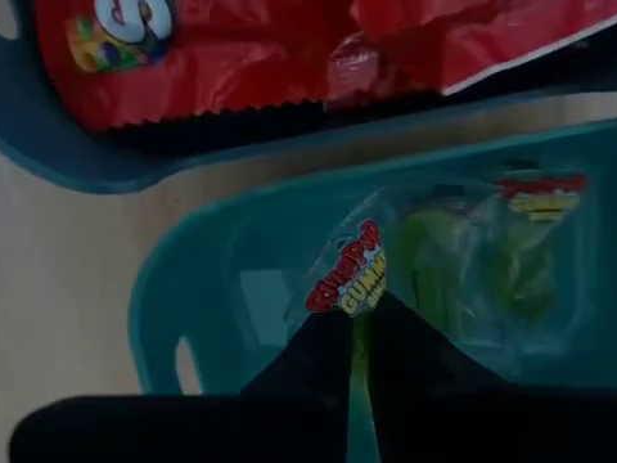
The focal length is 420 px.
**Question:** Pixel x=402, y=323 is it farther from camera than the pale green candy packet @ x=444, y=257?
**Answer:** No

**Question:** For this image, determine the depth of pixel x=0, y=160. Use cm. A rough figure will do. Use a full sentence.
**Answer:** Measured from the camera, pixel x=0, y=160 is 13cm away.

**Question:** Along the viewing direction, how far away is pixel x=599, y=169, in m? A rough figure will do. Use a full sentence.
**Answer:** From the lens, pixel x=599, y=169 is about 0.12m away.

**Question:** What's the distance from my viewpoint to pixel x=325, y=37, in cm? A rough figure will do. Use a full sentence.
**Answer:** Pixel x=325, y=37 sits 8cm from the camera.

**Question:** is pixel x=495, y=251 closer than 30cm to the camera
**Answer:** Yes

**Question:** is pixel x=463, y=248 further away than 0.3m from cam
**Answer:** No

